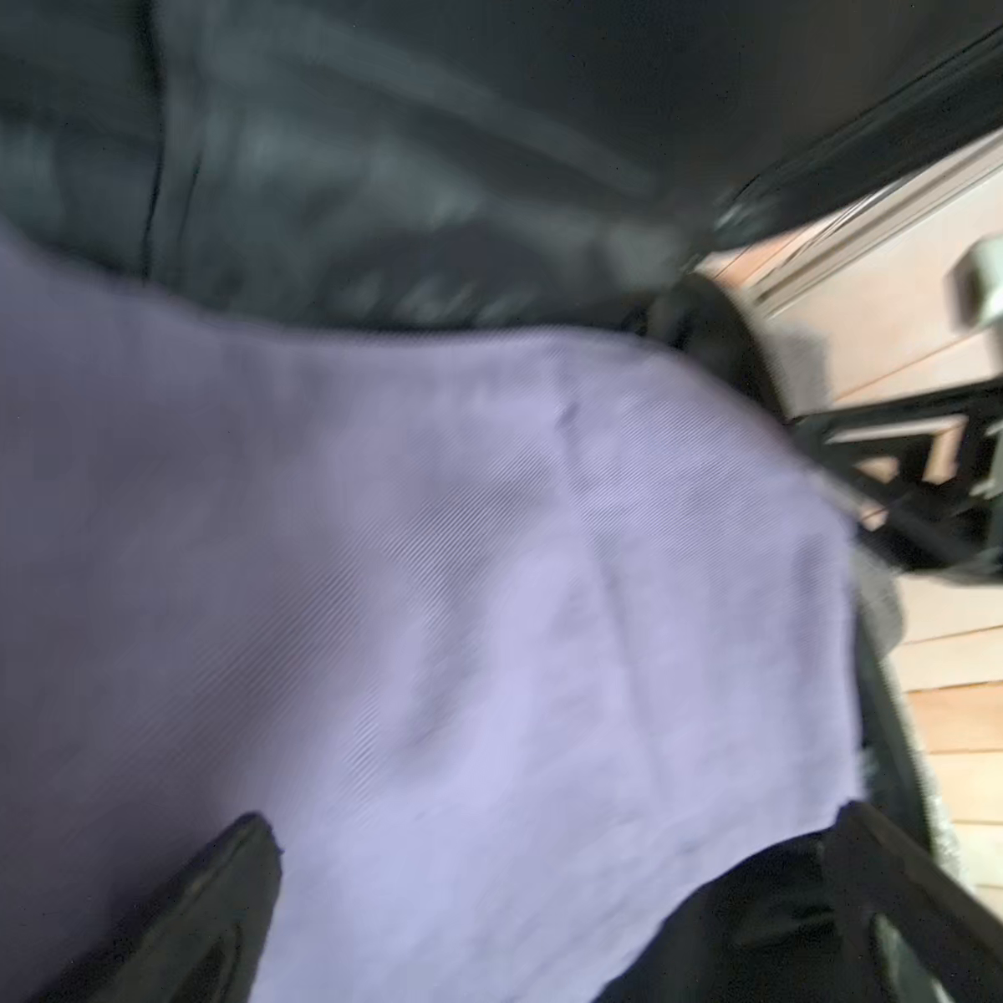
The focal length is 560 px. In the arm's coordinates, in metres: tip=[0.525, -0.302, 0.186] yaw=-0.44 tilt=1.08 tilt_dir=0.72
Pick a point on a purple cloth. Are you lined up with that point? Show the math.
Purple cloth: at (286, 565)
Where the gripper would land, going straight down: (376, 839)
Gap right in the picture ≈ -0.036 m
Gap up in the picture ≈ 0.060 m
Picture right, in the arm's axes = (cos(yaw), sin(yaw)) = (cos(-0.44), sin(-0.44)) = (0.905, -0.426)
Picture up, in the arm's axes = (-sin(yaw), cos(yaw)) = (0.426, 0.905)
Move = gap right × picture right + gap up × picture up = -0.036 × (0.905, -0.426) + 0.060 × (0.426, 0.905) = (-0.007, 0.070) m
Goal = tip + move = (0.525, -0.302) + (-0.007, 0.070) = (0.518, -0.232) m
Length of the move = √((-0.007)² + 0.070²) = 0.070 m
Lined up (within 0.02 m)? 0.070 ≥ 0.02, so no
